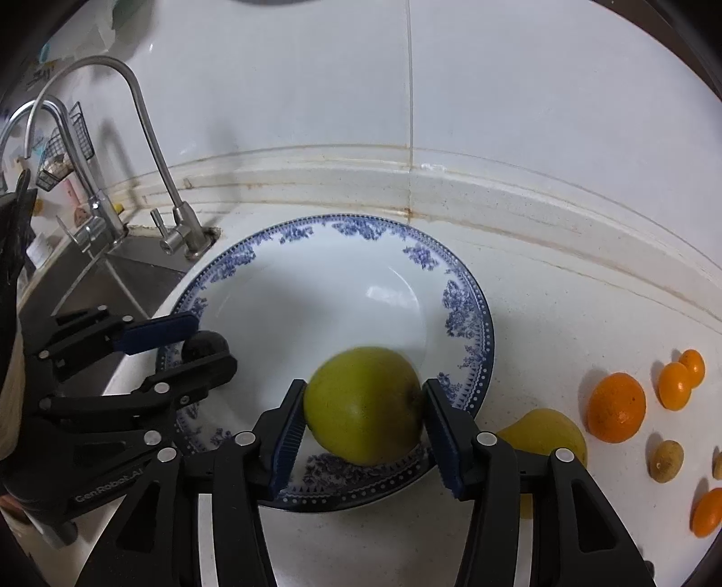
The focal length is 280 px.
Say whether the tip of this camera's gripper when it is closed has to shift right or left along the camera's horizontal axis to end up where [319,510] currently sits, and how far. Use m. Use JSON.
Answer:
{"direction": "left", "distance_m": 0.020}

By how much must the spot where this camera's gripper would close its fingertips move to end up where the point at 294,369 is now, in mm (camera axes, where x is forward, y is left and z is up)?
(22, 41, 3)

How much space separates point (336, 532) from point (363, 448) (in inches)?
2.24

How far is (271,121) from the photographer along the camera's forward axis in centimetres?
22.4

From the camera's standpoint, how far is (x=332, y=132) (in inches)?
8.72

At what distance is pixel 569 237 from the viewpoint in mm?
199

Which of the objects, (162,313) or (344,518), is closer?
(344,518)

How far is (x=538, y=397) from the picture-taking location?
0.431 ft

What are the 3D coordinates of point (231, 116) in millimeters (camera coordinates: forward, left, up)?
(226, 147, 213)

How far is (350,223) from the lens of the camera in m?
0.22

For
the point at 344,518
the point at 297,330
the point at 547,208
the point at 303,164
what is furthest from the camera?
the point at 303,164

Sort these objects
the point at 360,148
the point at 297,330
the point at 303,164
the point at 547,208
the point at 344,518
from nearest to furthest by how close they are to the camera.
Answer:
1. the point at 344,518
2. the point at 297,330
3. the point at 547,208
4. the point at 360,148
5. the point at 303,164

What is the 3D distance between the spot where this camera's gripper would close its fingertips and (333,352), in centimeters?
3.6

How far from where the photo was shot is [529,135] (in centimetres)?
16.2

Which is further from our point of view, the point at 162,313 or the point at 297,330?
the point at 162,313

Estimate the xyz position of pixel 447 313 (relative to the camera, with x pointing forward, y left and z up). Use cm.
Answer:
(16.3, -5.0, -0.2)

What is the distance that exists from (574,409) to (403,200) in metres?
0.22

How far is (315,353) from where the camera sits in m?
0.16

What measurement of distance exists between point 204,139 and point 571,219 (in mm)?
411

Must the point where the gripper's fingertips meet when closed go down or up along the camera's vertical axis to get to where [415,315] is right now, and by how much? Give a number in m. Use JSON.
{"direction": "up", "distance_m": 0.033}

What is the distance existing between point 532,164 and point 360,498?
0.856 feet

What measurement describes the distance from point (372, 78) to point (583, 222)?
220mm

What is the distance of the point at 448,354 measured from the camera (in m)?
0.14

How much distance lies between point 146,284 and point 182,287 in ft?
0.32

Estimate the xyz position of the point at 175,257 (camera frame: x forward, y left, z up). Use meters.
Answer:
(0.270, 0.223, 0.063)

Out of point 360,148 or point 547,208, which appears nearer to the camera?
point 547,208

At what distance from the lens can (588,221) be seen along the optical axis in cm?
18.0
